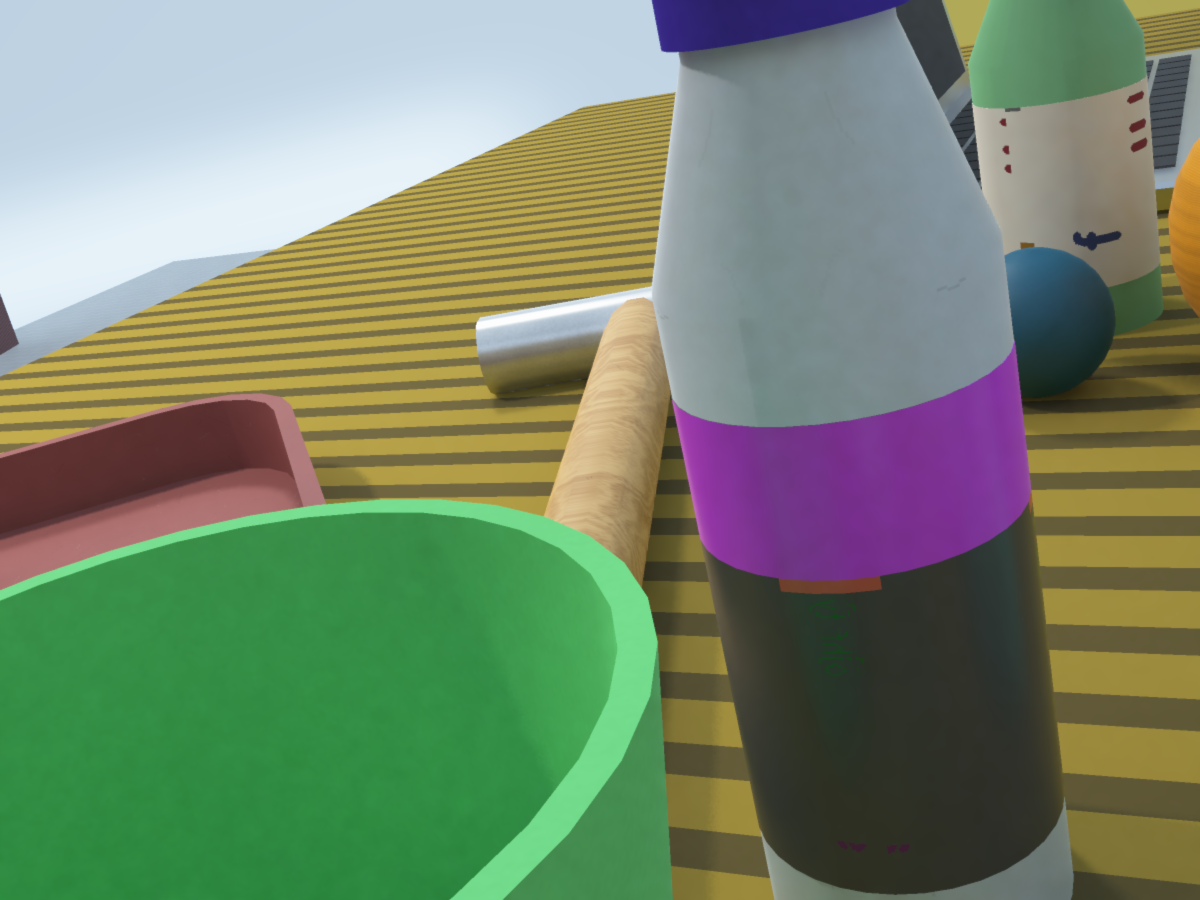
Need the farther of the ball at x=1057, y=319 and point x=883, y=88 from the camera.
ball at x=1057, y=319
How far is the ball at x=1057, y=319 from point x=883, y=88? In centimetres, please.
21.2
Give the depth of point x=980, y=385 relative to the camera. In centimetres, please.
16.3
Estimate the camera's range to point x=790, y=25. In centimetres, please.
15.1
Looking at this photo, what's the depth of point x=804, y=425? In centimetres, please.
16.1
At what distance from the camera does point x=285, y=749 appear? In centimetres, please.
14.9
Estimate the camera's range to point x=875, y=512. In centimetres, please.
16.4
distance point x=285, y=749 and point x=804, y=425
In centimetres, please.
6.8
